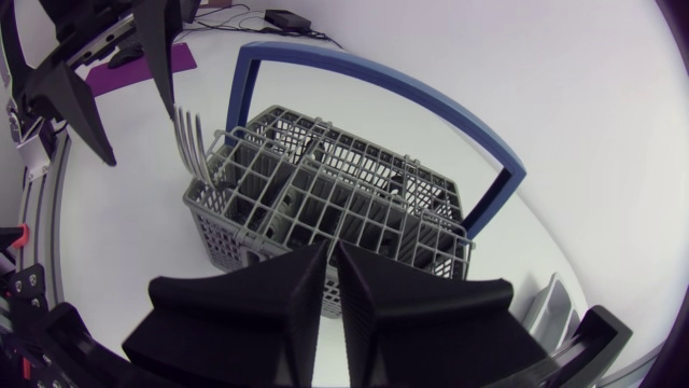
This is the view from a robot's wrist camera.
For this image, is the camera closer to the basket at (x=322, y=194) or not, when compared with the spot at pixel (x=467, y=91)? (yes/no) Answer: yes
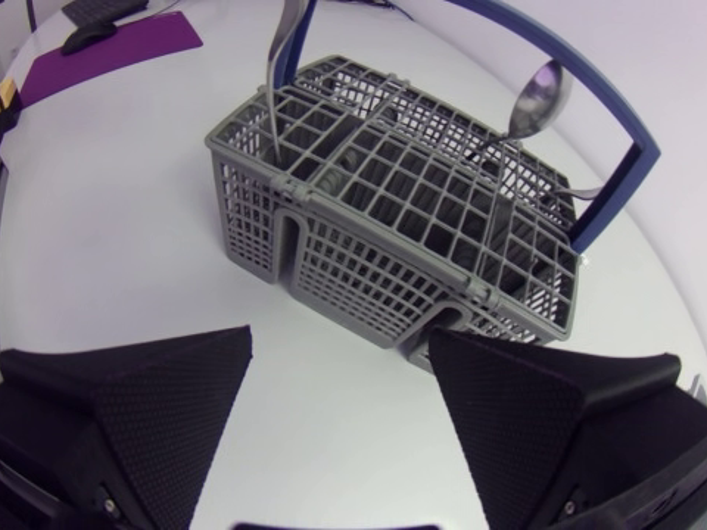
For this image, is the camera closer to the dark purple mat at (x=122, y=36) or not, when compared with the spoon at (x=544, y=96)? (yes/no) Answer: no
